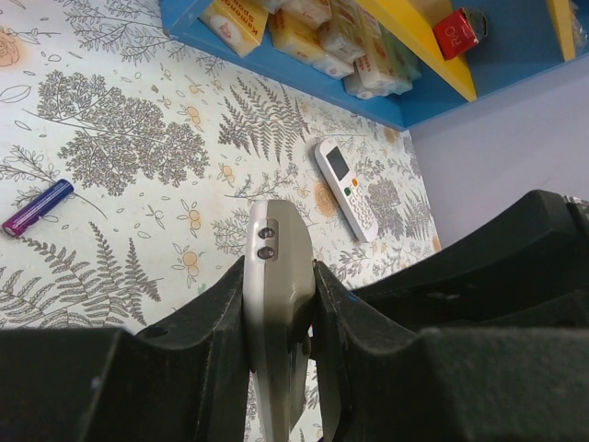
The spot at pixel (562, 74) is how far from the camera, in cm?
61.3 cm from the camera.
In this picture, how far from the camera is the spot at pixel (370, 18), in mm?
Estimated at 513 mm.
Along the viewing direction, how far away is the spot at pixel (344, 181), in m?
Looks like 0.450 m.
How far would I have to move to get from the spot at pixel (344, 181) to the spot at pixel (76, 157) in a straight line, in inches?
Straight line: 11.8 in.
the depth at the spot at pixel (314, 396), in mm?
The camera is 353 mm from the spot at pixel (314, 396).
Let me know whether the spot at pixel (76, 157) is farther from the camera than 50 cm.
no
